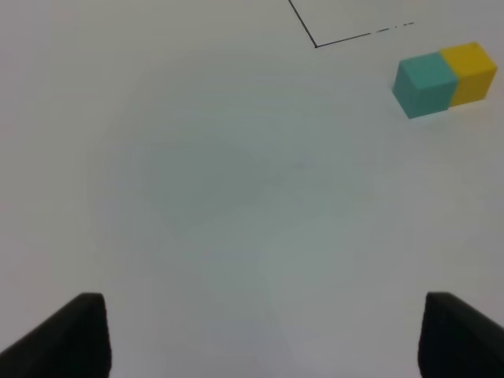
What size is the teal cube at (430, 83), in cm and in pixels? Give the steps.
True span ~ 6.1 cm
Edge pixels: (393, 92), (456, 77)
Span in the image = sqrt((456 - 393)**2 + (92 - 77)**2) = 65 px
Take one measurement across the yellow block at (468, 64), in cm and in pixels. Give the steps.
True span ~ 5.5 cm
Edge pixels: (465, 44), (476, 100)
Span in the image = sqrt((476 - 465)**2 + (100 - 44)**2) = 57 px
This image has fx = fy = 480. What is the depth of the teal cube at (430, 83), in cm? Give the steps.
Depth = focal length * true span / span in the image = 480 * 6.1 / 65 = 45.0 cm
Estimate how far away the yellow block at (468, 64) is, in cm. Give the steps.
Depth = focal length * true span / span in the image = 480 * 5.5 / 57 = 46.3 cm
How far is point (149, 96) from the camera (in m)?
0.505
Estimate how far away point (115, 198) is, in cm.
43.4
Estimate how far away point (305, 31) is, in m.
0.548
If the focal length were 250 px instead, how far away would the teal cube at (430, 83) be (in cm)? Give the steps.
Depth = focal length * true span / span in the image = 250 * 6.1 / 65 = 23.5 cm
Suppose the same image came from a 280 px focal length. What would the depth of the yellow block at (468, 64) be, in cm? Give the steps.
Depth = focal length * true span / span in the image = 280 * 5.5 / 57 = 27.0 cm
